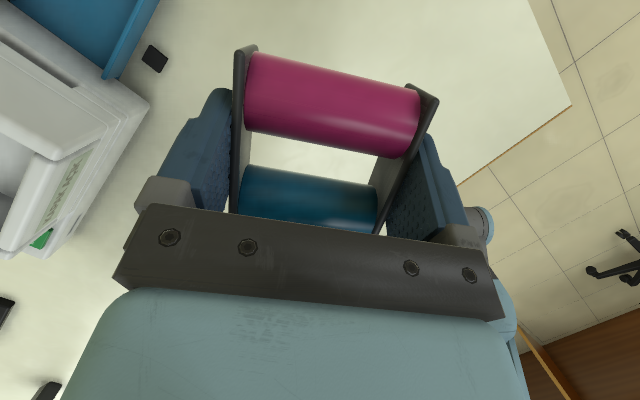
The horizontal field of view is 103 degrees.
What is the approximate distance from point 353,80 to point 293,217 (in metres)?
0.068

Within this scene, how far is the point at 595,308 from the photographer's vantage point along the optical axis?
2.035 m

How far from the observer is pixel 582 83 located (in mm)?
1068

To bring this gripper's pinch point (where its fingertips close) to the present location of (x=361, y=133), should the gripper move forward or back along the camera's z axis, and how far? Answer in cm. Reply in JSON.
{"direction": "back", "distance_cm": 2.2}

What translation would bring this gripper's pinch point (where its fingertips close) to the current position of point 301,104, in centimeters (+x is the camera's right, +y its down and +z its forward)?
(-0.8, -0.8, -3.0)

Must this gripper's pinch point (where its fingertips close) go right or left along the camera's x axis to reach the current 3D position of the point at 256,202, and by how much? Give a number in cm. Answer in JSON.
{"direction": "left", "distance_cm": 3.1}

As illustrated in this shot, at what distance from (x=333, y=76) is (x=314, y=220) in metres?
0.067

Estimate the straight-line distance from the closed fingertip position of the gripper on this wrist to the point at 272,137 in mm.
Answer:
195

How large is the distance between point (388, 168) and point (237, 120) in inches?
2.90

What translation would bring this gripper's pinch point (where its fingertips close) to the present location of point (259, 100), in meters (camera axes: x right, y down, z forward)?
(-0.023, -0.009, -0.031)

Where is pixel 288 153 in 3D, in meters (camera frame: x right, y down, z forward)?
(-0.039, -0.058, 0.321)

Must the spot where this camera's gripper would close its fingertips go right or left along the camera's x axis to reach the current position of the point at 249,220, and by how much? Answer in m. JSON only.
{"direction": "left", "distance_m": 0.019}

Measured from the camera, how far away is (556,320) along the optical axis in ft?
6.916

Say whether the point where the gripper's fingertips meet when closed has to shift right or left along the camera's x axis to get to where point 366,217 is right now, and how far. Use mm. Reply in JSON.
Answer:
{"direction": "right", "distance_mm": 24}

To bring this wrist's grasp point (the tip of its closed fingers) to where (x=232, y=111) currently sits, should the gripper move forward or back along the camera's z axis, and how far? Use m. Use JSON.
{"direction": "back", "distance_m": 0.031}

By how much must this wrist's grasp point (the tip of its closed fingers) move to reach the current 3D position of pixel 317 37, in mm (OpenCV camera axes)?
(-3, -132, 126)

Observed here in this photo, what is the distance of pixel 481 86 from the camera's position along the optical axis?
28.7 centimetres

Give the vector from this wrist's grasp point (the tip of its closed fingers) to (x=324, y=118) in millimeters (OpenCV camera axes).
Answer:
(1, -4, -26)

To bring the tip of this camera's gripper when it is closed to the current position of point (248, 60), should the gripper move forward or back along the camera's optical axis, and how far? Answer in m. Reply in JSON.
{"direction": "back", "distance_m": 0.034}

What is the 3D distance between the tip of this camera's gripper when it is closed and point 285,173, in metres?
0.024
